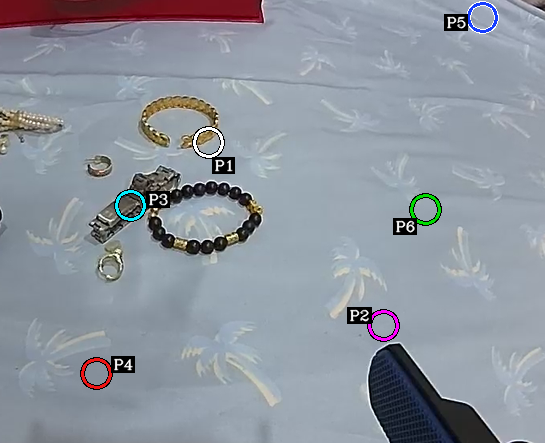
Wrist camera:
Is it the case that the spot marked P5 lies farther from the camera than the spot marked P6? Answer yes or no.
Yes.
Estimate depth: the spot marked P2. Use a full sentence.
The z-distance from the camera to the spot marked P2 is 276 millimetres.
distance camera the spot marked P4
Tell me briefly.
The spot marked P4 sits 229 millimetres from the camera.
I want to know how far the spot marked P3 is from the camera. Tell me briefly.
The spot marked P3 sits 297 millimetres from the camera.
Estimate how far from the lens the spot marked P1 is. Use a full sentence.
Seen from the camera, the spot marked P1 lies at a depth of 361 millimetres.
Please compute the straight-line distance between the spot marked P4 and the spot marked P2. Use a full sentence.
Taking depth into account, the spot marked P4 and the spot marked P2 are 159 millimetres apart.
